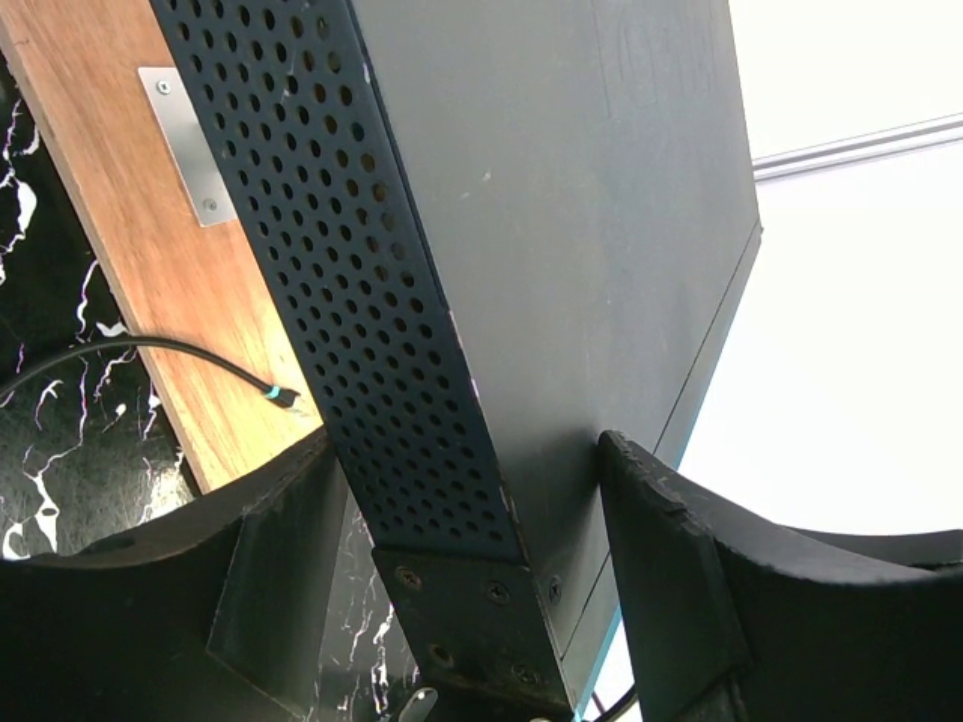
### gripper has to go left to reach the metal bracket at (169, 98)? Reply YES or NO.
YES

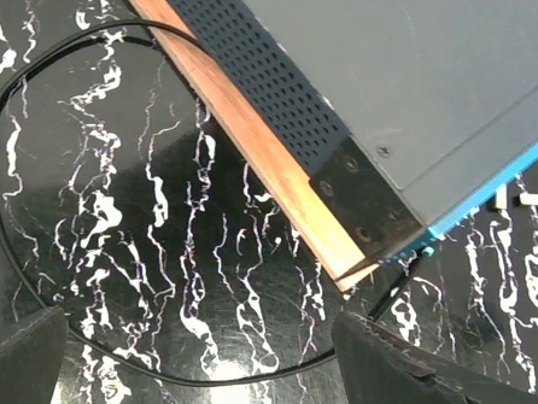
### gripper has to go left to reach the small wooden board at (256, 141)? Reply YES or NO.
NO

